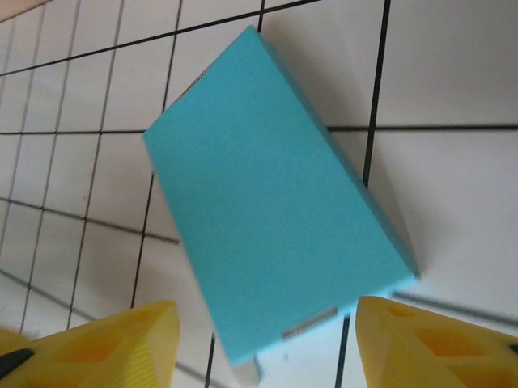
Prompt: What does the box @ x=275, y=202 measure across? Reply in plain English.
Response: The box @ x=275, y=202: about 13.1 cm.

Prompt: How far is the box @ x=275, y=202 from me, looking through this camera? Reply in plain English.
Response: Roughly 20.3 cm from the viewpoint.

